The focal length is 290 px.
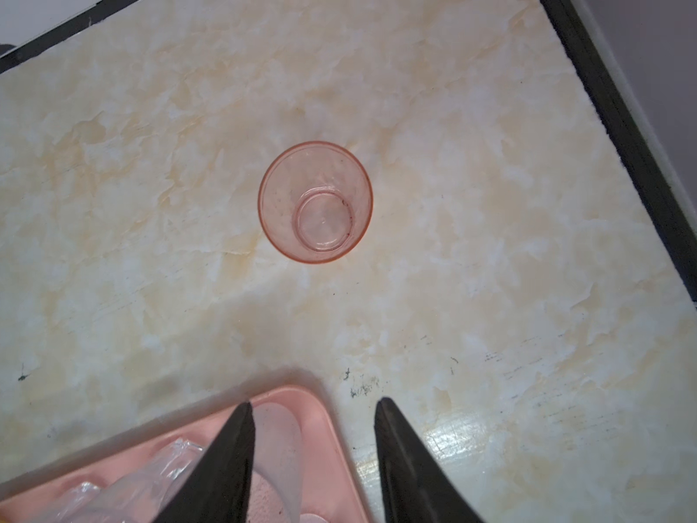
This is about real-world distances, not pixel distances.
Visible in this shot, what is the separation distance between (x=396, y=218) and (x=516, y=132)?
121 millimetres

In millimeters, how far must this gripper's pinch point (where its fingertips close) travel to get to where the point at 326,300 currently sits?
162

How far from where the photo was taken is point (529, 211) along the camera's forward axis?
10.27 inches

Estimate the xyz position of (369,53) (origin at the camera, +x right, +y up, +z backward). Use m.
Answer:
(0.018, 0.178, -0.264)

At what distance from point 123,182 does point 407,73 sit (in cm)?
28.5

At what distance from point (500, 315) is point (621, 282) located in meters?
0.094

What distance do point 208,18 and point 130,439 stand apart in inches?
15.04

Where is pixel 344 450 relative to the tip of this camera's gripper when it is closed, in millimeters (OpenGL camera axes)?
(8, -101, -157)

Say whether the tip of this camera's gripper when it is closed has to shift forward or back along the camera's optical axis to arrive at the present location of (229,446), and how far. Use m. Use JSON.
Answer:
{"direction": "back", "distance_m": 0.023}

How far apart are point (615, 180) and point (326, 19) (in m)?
0.279

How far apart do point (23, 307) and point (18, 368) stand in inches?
2.17

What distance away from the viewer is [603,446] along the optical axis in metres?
0.256

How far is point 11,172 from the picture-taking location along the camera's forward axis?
0.257m

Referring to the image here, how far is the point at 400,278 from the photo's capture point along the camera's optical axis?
0.258 metres

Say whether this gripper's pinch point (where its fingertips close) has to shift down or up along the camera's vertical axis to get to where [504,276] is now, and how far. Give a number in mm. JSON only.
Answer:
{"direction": "up", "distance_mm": 36}

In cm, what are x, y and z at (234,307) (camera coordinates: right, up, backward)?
(-10.4, -3.8, -25.6)

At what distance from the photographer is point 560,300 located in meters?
0.259

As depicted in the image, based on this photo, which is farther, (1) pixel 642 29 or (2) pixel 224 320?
(1) pixel 642 29

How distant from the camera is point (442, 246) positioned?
0.851ft

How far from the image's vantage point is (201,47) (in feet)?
0.863

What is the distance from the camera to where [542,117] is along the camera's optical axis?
26.3 centimetres

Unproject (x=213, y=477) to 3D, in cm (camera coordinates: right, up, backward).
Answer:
(-3.0, -4.4, -6.3)

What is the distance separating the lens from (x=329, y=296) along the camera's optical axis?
10.12 inches

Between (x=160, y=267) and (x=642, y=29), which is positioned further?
(x=642, y=29)
